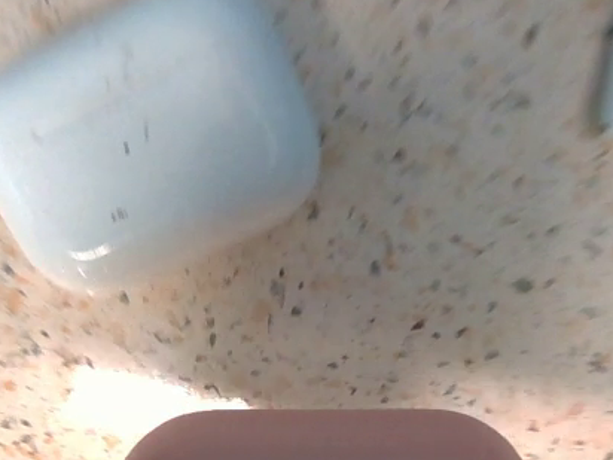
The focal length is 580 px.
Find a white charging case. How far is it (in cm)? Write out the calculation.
Position in the image: (148, 140)
Endpoints: (89, 23), (198, 254)
Apparent size = √((198 − 89)² + (254 − 23)²) = 255 px
Real size ≈ 4.3 cm
Distance from the camera = focal length × real size ÷ apparent size = 580 × 4.3 ÷ 255 = 9.8 cm
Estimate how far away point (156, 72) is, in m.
0.094
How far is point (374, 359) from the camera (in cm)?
12.6
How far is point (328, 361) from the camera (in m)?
0.126
